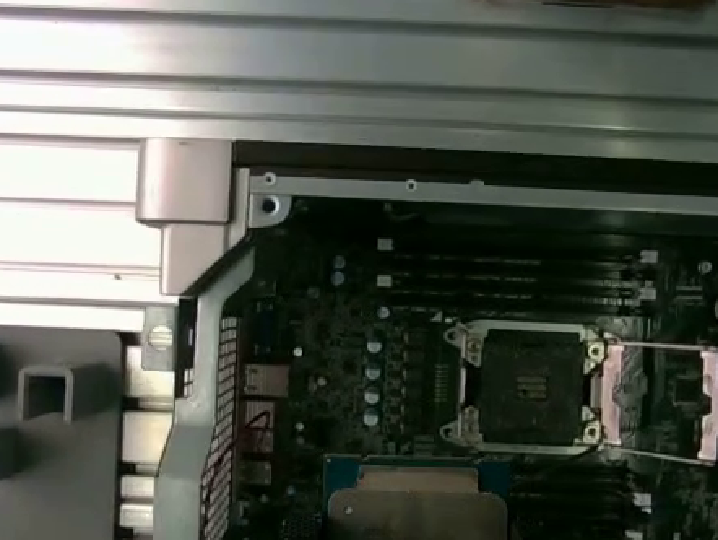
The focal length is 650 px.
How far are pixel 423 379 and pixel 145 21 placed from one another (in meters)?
0.28

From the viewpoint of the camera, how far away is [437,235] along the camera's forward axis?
372mm

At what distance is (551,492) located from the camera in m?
0.36

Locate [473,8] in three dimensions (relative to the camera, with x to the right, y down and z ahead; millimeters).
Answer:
(72, -163, 404)

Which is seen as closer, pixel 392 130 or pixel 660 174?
pixel 660 174

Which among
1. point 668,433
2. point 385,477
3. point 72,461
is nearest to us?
point 385,477

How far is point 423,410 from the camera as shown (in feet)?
1.21

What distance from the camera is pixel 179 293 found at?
0.755 feet

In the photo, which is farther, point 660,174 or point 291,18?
point 291,18

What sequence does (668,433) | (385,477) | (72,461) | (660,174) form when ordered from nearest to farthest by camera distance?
(385,477), (660,174), (668,433), (72,461)

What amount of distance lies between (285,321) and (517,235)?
0.14 m

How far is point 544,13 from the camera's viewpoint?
40.2 centimetres

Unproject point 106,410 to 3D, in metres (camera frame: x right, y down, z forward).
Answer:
(-0.153, 0.085, 0.391)

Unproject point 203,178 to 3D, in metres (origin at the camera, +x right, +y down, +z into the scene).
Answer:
(-0.054, -0.032, 0.228)

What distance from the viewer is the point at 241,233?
0.754ft

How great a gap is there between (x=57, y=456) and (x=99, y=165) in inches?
7.06

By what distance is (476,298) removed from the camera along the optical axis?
0.37 meters

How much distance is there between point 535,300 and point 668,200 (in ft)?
0.50

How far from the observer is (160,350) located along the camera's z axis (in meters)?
0.24

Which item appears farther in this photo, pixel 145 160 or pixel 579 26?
pixel 579 26

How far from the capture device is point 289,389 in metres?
0.37

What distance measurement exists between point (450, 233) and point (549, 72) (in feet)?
0.41

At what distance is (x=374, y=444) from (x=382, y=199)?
0.623 ft
